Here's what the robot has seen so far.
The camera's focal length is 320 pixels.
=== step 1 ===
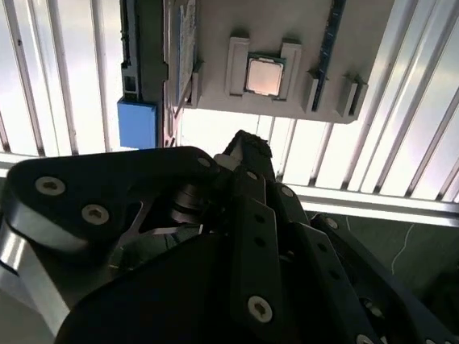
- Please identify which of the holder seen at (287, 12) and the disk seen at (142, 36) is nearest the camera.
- the disk
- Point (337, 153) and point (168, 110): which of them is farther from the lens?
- point (337, 153)
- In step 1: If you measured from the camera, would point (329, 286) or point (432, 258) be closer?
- point (329, 286)
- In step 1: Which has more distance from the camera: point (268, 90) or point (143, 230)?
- point (268, 90)
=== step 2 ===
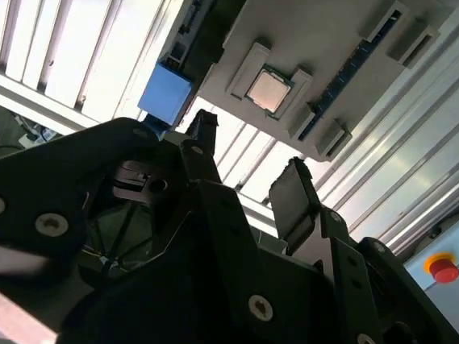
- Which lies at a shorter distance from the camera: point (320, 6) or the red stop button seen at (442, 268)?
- point (320, 6)
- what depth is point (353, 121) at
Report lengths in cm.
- 33.2 cm
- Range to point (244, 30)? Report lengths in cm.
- 28.6 cm
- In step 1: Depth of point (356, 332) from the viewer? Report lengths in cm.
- 6.8 cm
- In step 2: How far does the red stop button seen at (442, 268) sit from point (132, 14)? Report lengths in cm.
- 43.7 cm
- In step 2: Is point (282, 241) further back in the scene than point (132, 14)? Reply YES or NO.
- NO
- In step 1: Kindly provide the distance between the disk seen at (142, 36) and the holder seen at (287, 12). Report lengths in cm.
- 17.1 cm
